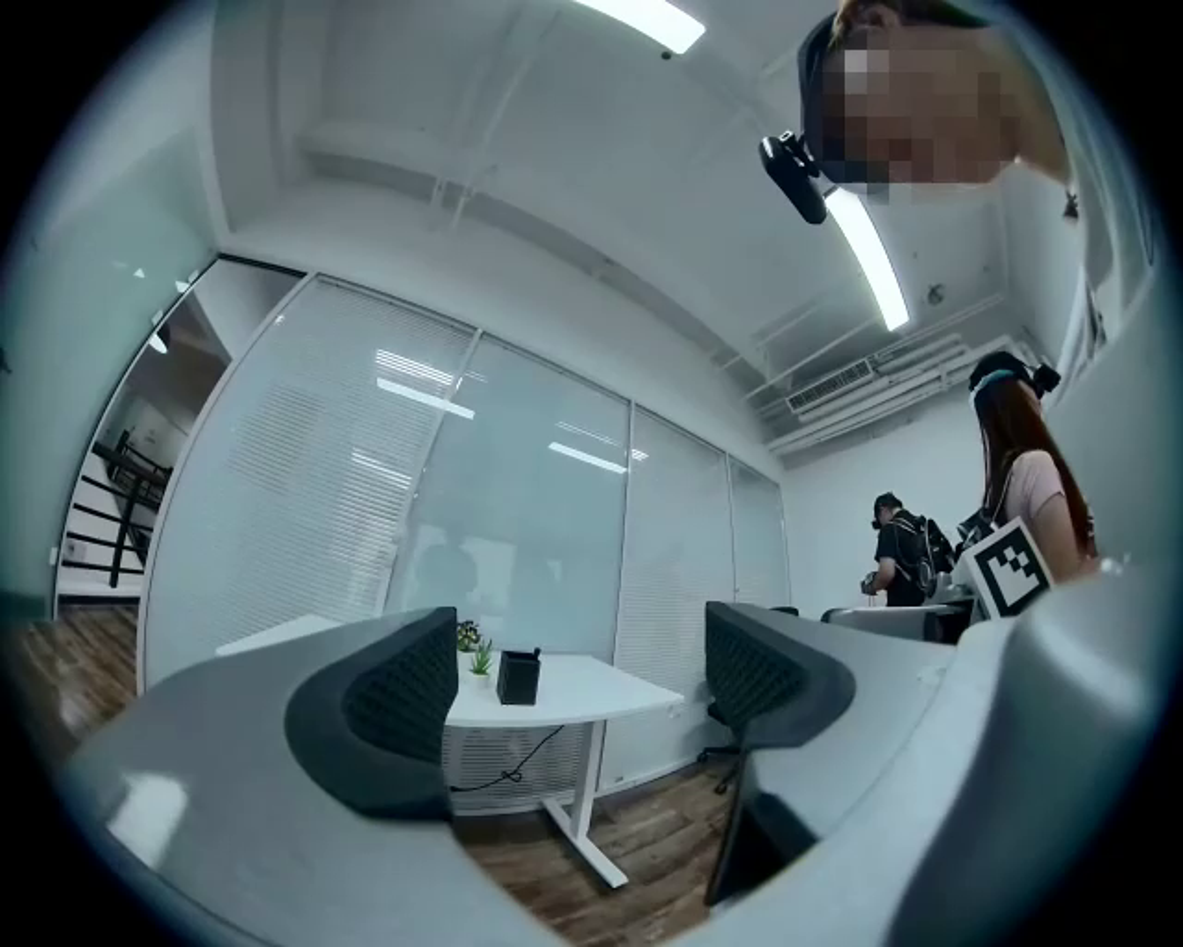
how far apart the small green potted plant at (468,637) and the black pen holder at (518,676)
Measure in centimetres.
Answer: 24.4 centimeters
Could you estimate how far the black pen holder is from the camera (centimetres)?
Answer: 57.8 centimeters
